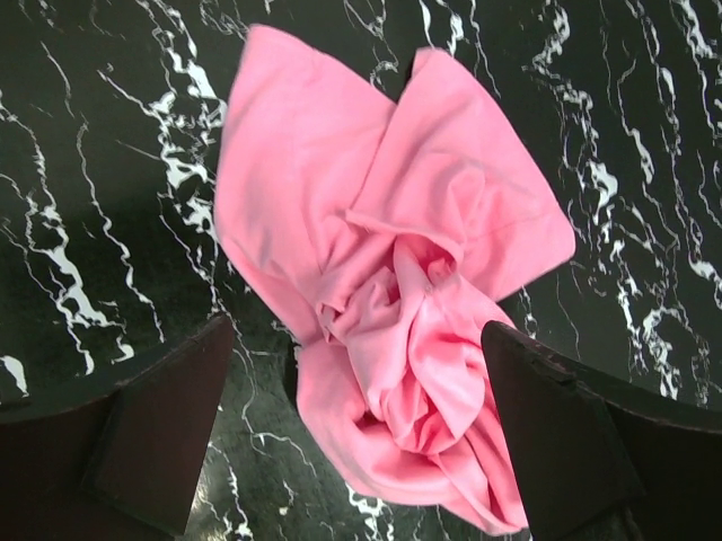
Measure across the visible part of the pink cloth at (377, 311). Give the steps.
True size ≈ 33.7 cm
Edges: (348, 481), (422, 50)
Size in pixels = √((422 - 348)² + (481 - 50)²) = 437 px
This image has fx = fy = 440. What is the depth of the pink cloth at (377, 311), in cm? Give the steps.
Distance = focal length · true size / size in pixels = 440 · 33.7 / 437 = 33.9 cm
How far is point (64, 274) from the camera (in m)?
0.30
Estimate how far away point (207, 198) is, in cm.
32.4
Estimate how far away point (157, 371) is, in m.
0.10
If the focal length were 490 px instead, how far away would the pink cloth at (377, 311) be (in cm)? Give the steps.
Distance = focal length · true size / size in pixels = 490 · 33.7 / 437 = 37.8 cm
